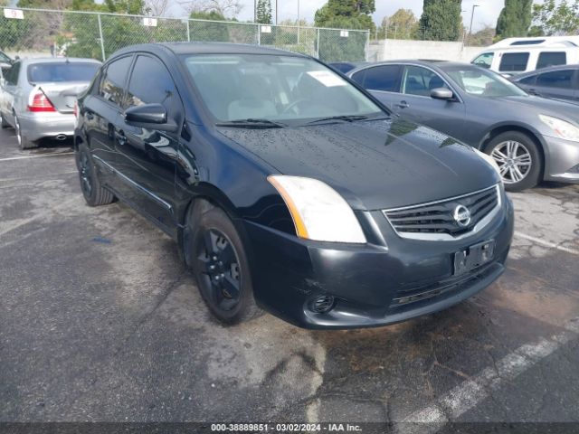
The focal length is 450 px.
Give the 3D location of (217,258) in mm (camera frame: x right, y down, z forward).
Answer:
(-410, 234, 2551)

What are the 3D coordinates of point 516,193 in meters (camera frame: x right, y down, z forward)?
(2.68, -0.28, 5.30)

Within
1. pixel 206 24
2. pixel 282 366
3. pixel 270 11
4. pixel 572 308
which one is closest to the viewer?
pixel 282 366

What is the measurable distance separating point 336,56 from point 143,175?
60.8 ft

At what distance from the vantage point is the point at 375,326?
213 cm

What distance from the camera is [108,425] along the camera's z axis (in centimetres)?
195

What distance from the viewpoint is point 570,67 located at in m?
7.79

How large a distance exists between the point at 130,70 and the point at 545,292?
3.58 metres

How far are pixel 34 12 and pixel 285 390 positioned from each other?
1696cm

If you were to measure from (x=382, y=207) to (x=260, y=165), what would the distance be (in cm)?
63

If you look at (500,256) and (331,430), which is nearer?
(331,430)

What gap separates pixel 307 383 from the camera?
2.21m

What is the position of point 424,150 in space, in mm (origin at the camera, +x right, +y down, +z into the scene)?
(794, -391, 2631)

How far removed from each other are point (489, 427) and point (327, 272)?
38.5 inches

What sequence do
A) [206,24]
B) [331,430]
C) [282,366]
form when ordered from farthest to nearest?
[206,24] > [282,366] > [331,430]

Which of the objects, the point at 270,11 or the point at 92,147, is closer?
the point at 92,147

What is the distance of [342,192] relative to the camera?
6.87ft

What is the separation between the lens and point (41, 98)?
6.78m

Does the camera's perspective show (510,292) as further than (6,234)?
No

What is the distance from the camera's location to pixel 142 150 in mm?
3188

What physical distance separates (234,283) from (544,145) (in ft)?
13.8

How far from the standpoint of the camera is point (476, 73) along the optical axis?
612 centimetres

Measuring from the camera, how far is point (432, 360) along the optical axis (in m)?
2.38
